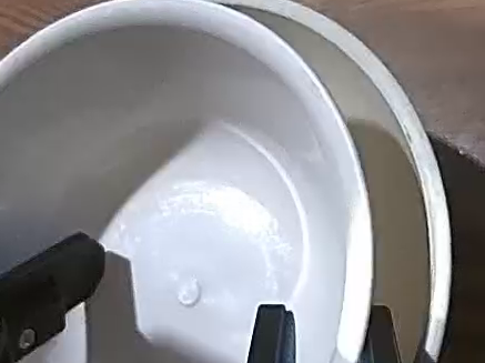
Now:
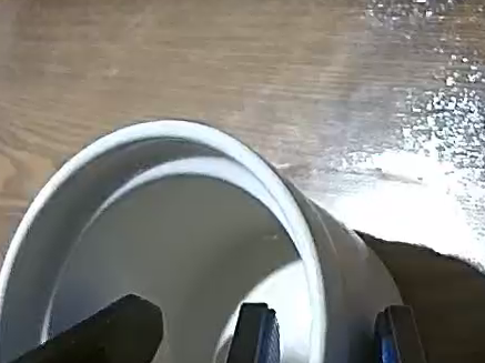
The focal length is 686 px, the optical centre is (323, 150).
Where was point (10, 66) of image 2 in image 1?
out of view
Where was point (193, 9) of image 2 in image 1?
out of view
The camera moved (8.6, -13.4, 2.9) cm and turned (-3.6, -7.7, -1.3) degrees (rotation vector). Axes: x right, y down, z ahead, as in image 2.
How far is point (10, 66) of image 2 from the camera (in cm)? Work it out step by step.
In image 1: out of view, so can't triangulate
Depth: about 28.1 cm
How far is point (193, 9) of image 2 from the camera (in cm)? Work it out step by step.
In image 1: out of view, so can't triangulate
Depth: about 23.3 cm
